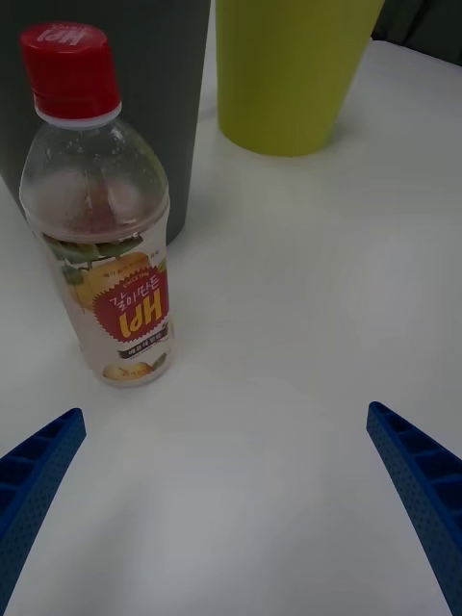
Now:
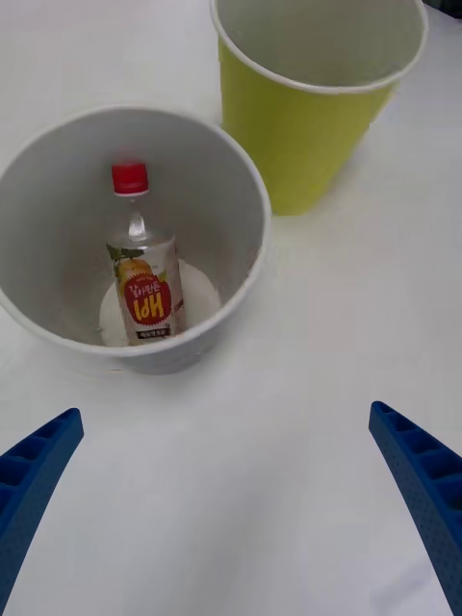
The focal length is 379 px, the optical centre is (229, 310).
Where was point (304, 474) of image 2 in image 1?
[269, 412]
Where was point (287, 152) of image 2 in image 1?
[283, 18]
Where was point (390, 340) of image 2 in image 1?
[404, 277]
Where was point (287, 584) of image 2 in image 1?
[212, 584]
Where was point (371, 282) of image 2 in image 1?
[379, 221]
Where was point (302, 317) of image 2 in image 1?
[291, 238]
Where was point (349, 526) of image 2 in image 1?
[335, 502]
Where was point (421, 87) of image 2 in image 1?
[434, 94]
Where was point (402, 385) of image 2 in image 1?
[422, 327]
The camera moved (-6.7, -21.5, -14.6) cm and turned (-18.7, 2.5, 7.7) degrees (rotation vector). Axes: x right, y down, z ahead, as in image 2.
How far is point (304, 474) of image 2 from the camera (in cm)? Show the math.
Match in image 1: (269, 412)
Lens distortion: small
Corrected for the turn = (269, 412) rotated by (18.7, -2.5, -7.7) degrees = (256, 281)
Shift in y = 281 − 474 = -193 px
Pixels from centre = 281 − 310 = -29 px
Depth = (focal length × move down − pixels from centre × move ahead) / shift = (379 × (-21.5) − (-29) × (-14.6)) / (-193) = (-8148.5 − 423.4) / (-193) = -8571.9 / (-193) = 44.4 cm
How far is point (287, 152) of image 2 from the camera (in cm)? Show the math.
Match in image 1: (283, 18)
Lens distortion: small
Corrected for the turn = (283, 18) rotated by (18.7, -2.5, -7.7) degrees = (219, -263)
Shift in y = -263 − 152 = -415 px
Pixels from centre = -263 − 310 = -573 px
Depth = (focal length × move down − pixels from centre × move ahead) / shift = (379 × (-21.5) − (-573) × (-14.6)) / (-415) = (-8148.5 − 8365.8) / (-415) = -16514.3 / (-415) = 39.8 cm
